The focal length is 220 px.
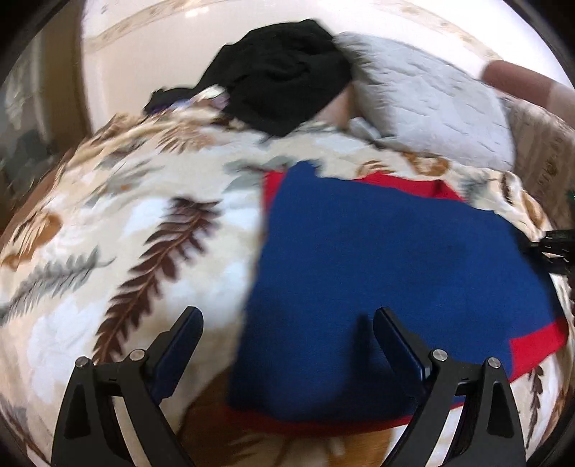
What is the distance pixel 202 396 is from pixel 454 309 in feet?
0.554

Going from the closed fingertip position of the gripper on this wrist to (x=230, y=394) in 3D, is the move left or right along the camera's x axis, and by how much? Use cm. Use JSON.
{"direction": "left", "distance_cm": 3.0}

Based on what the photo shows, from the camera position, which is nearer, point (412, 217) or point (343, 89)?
point (412, 217)

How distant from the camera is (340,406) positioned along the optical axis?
3.46 inches

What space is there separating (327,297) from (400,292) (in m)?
0.051

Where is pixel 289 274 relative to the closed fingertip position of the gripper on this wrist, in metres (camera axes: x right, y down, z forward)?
(0.002, -0.018, 0.004)

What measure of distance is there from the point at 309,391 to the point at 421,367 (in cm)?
5.6

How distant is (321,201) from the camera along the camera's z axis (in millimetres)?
184

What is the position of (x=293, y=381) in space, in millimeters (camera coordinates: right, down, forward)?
(4, 67, 96)

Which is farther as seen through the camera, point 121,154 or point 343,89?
point 343,89

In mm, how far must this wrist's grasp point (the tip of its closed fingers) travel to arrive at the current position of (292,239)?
45

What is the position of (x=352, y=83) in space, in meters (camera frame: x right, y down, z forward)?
(0.161, -0.401, 0.414)

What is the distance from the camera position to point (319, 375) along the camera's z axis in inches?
3.83

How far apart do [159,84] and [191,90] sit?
0.818ft

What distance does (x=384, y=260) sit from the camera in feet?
0.474

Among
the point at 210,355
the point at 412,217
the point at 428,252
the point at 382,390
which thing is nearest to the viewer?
the point at 382,390

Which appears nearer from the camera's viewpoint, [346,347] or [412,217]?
[346,347]

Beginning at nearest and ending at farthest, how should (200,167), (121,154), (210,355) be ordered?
1. (210,355)
2. (200,167)
3. (121,154)

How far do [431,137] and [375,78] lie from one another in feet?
0.557

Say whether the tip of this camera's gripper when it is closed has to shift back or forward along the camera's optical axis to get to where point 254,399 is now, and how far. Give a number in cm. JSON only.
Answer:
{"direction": "back", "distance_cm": 3.8}

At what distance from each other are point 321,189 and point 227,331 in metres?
0.144

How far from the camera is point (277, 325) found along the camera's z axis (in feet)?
0.377

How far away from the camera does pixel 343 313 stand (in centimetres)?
11.9

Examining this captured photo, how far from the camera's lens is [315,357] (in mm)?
103

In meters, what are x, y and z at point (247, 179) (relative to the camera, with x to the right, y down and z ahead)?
(-0.048, -0.081, 0.254)

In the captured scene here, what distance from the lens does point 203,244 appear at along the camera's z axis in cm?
17.7

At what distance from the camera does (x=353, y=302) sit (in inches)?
4.87
